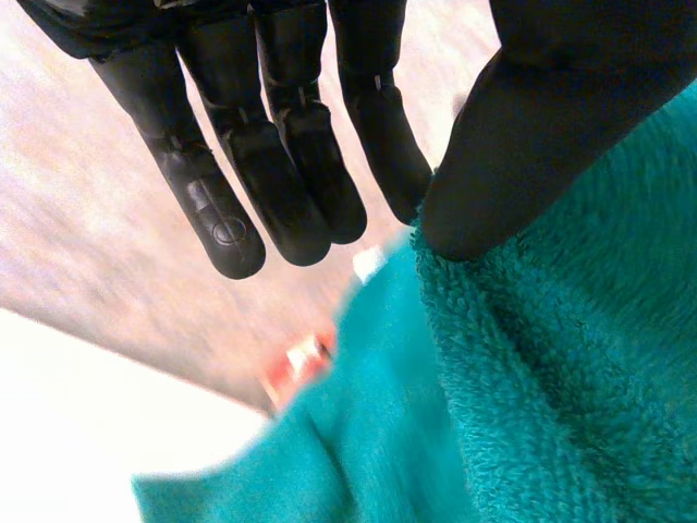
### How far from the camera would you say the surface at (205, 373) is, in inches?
I'd estimate 21.3 in.

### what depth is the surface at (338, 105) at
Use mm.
I'd say 525 mm.

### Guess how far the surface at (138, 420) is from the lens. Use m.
Around 0.423 m.

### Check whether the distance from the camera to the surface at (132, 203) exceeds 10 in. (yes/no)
yes

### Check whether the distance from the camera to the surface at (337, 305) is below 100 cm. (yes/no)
yes

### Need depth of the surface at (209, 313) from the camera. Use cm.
The surface at (209, 313) sits about 53.0 cm away.

